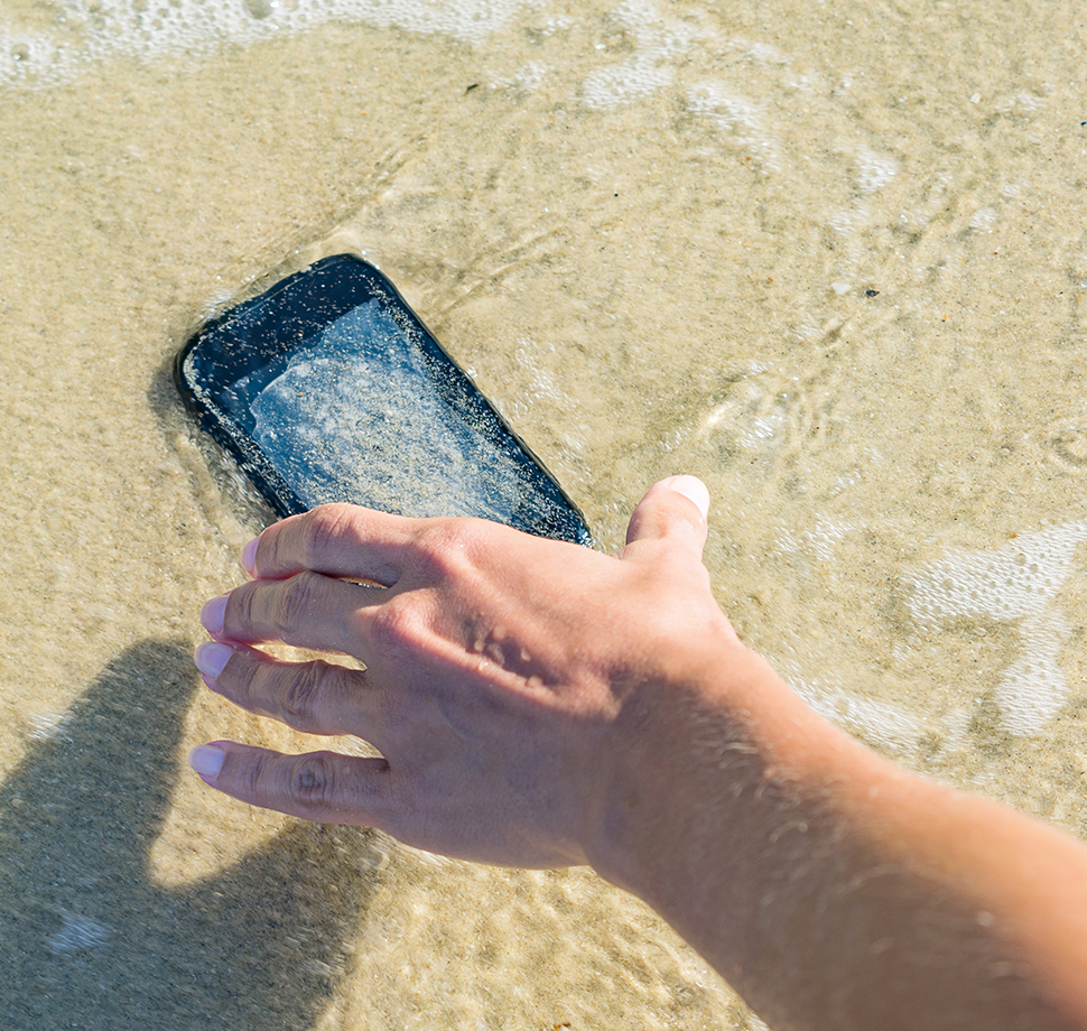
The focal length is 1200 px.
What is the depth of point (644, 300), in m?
0.387
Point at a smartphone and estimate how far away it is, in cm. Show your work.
Pixel: (362, 409)
Edge pixels: (201, 328), (591, 537)
Size in pixels = sqrt((591 - 201)^2 + (537 - 328)^2) = 442 px
Actual size ≈ 13.0 cm
Distance from the camera = focal length * actual size / size in pixels = 1200 * 13.0 / 442 = 35.3 cm
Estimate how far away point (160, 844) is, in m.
0.328
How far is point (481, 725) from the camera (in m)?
0.276
